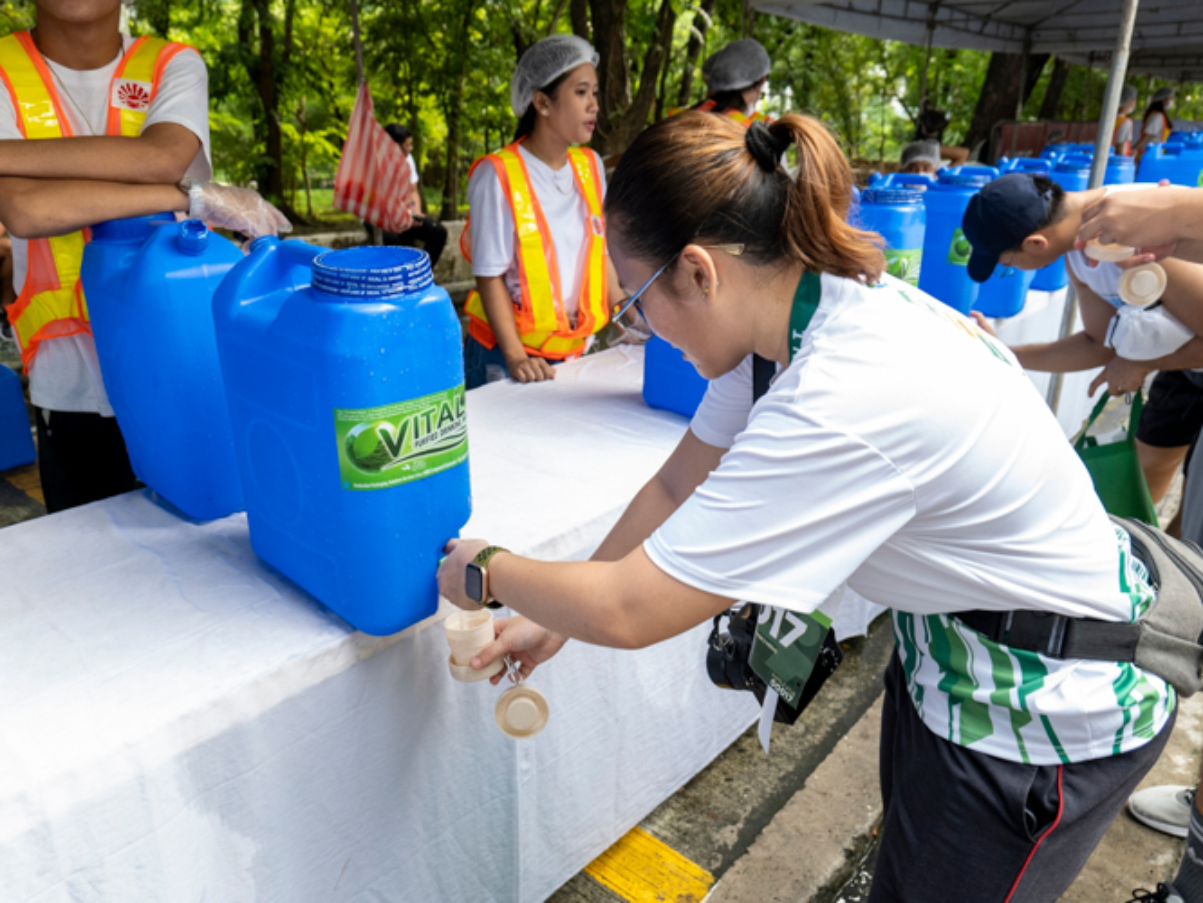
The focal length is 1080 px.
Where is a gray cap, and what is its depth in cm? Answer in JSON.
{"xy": [546, 67], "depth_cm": 230.1}
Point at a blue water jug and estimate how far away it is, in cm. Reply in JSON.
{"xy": [347, 423], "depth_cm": 112.9}
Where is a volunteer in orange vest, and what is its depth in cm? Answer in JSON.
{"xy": [540, 226], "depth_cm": 234.6}
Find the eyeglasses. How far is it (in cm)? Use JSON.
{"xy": [649, 284], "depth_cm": 115.2}
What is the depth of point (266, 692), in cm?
119.8
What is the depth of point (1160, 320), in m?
2.04
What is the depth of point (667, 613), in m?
1.04
